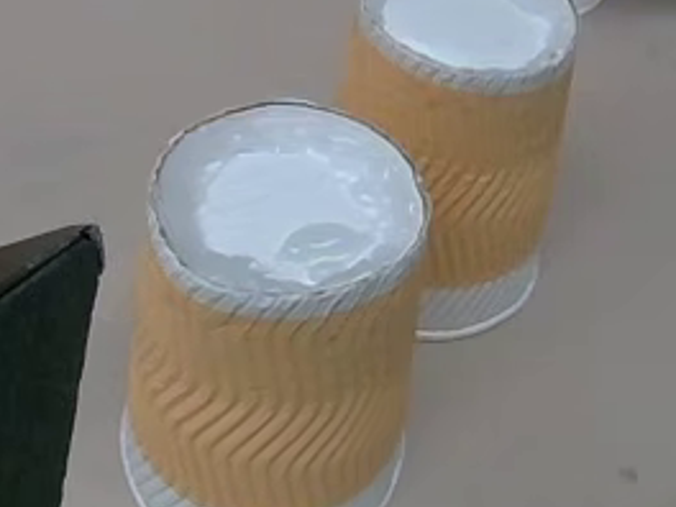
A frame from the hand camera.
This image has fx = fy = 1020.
Between point column 208, row 154 and point column 444, row 247, which is at greater depth?
Point column 444, row 247.
Given point column 559, row 344 and point column 329, row 267, return the one farther from the camera.
Point column 559, row 344.
Tell me the distance from the camera to point column 201, row 339.
7.1 in.
Quick one: depth of point column 44, row 431?
3.4 in.
Depth reading at point column 531, row 421?
10.2 in.
distance from point column 201, row 339 to point column 208, row 154?
1.4 in.
